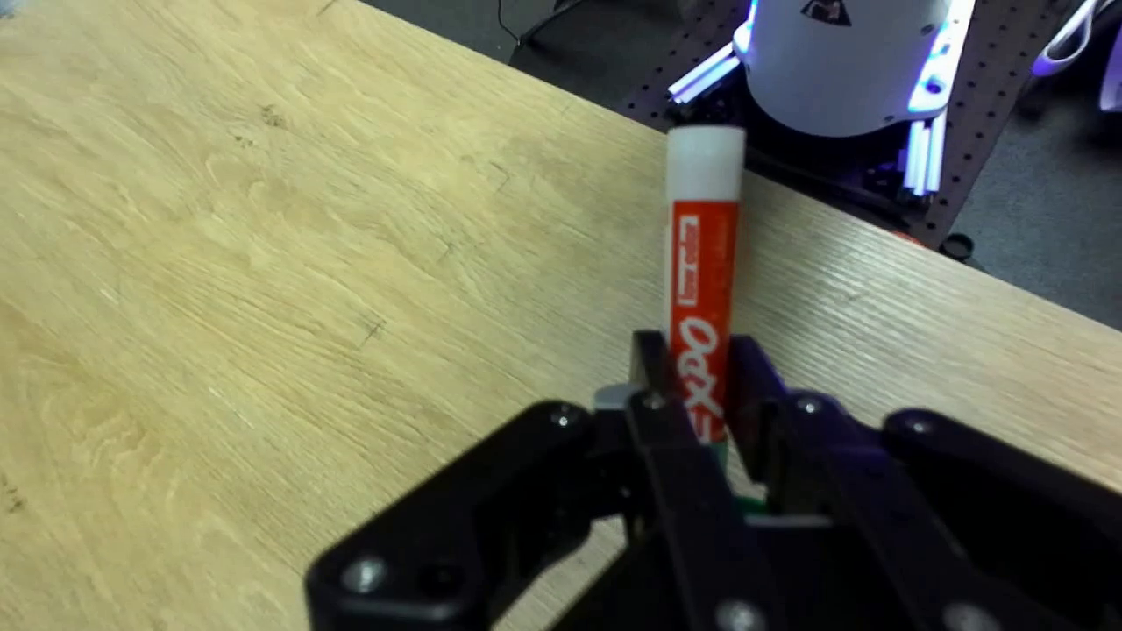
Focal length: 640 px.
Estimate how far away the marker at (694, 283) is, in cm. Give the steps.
Real size ≈ 1.6 cm
Endpoints: (665, 282), (732, 286)
Size in the image = √((732 - 665)² + (286 - 282)²) = 67 px
Distance from the camera = focal length · real size / size in the image = 640 · 1.6 / 67 = 15.3 cm
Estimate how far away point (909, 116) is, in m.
0.52
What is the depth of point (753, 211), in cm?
36.0
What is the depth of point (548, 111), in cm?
41.4
